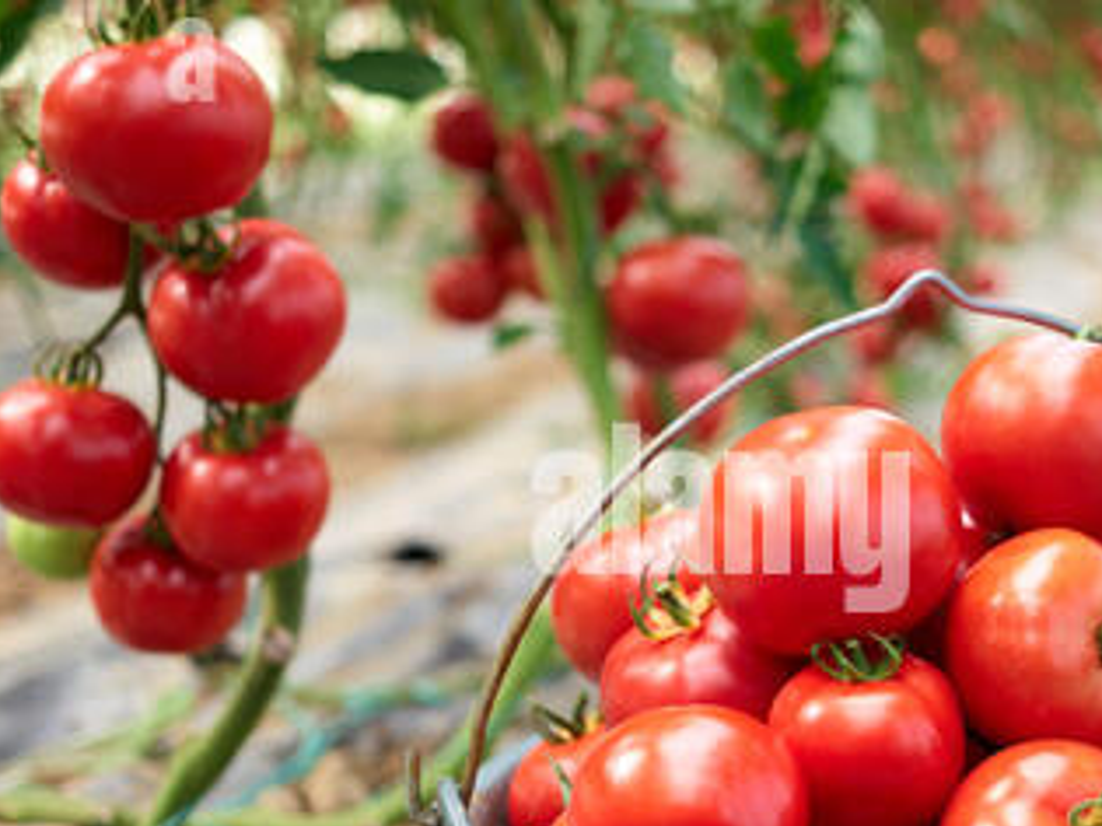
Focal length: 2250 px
Between pixel (306, 337) and the green tomato at (50, 547), the distance is 20.5 cm.
The green tomato at (50, 547) sits deeper in the scene than the red tomato at (830, 530), by 28.9 cm.
Between the bucket of tomatoes at (963, 740) and pixel (306, 337), the lens is nearest to the bucket of tomatoes at (963, 740).
The distance from the camera to the tomato on vine at (159, 127) is 74.6 cm.
The camera is separated from pixel (134, 155) by 74.8 cm.
Between the red tomato at (830, 530) and the bucket of tomatoes at (963, 740), the distance is 7.6 cm.
The range from the camera to pixel (1002, 806) is 63.6 cm.
